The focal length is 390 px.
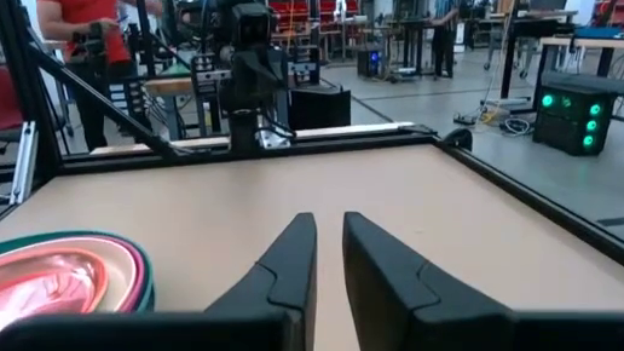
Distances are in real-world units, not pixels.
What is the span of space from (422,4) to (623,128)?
2.59 meters

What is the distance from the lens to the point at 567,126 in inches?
127.15

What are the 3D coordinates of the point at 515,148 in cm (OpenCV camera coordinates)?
(170.2, -22.9, 338.8)

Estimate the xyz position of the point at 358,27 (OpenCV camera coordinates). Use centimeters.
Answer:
(59.0, -190.4, 507.4)

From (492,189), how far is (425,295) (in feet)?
1.89

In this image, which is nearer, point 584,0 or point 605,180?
point 605,180

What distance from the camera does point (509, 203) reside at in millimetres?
540

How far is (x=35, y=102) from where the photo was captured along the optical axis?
67.3cm

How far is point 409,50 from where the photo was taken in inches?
203.86

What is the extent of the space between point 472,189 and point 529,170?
2.71 meters

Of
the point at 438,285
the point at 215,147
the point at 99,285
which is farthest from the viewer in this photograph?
the point at 215,147

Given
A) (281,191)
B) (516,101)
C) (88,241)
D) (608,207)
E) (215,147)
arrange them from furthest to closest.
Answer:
1. (516,101)
2. (608,207)
3. (215,147)
4. (281,191)
5. (88,241)

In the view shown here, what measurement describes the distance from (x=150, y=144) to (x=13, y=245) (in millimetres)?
368

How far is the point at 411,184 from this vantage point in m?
0.61

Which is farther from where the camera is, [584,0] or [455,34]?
[455,34]

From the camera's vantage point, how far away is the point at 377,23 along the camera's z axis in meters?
5.06

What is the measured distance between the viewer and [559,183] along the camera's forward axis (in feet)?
8.82

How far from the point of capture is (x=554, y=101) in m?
3.33

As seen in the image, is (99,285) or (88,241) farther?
(88,241)

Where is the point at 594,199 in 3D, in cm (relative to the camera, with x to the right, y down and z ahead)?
(170.0, 14.2, 246.1)

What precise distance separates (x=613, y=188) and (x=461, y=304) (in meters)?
3.14

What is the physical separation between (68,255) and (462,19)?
216.50 inches

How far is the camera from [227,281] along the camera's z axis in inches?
15.59
